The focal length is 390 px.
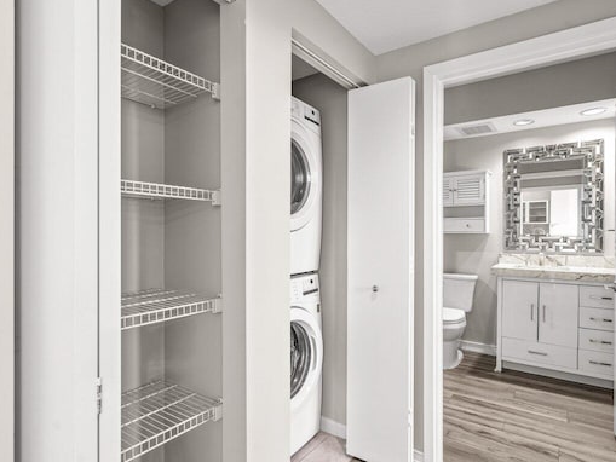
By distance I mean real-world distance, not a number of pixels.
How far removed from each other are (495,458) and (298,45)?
2.37 metres

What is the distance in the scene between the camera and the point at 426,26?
1944mm

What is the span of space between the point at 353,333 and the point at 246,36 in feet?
5.13

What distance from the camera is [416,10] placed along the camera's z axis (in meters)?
1.81

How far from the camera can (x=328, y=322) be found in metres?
2.40

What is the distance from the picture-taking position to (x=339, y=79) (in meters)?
2.12

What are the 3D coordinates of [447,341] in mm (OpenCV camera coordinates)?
(1269, 1009, 3491)

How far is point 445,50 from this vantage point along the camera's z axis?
6.63 ft

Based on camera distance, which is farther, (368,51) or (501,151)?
(501,151)

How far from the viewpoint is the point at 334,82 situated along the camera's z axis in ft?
7.86

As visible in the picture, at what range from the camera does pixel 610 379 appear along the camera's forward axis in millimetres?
2962

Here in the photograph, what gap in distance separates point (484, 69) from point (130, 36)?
1.65 m

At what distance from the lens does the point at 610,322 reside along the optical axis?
2.98 metres

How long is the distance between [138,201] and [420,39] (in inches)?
64.6

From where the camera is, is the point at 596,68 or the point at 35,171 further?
the point at 596,68

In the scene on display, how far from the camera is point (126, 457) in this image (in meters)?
1.29

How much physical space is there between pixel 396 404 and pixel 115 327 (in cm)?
170

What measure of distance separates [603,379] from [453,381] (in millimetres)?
1153

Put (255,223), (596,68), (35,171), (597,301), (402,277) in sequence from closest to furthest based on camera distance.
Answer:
(35,171)
(255,223)
(402,277)
(596,68)
(597,301)

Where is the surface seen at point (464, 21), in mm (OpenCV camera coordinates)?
(767, -1029, 1899)

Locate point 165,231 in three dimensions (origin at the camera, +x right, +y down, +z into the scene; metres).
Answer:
(-0.64, 0.00, 1.77)

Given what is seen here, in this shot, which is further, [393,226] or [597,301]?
[597,301]

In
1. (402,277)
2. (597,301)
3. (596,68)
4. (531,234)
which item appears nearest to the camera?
(402,277)
